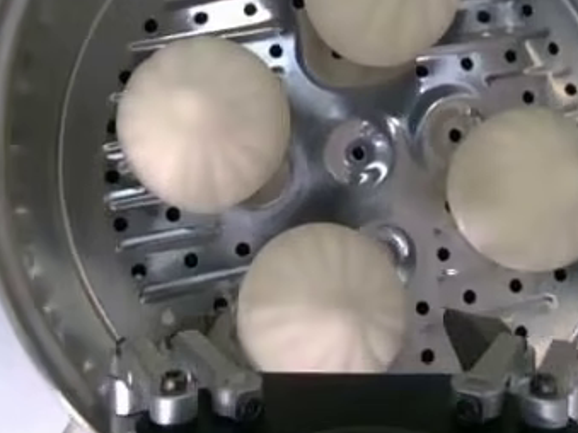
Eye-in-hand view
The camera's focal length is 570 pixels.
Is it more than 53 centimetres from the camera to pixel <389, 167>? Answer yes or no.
No

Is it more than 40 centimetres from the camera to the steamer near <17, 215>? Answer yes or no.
No

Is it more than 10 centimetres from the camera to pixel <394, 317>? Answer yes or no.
Yes

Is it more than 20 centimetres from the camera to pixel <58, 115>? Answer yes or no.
Yes

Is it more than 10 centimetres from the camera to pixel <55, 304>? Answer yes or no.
Yes

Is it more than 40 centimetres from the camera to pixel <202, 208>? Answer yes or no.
No

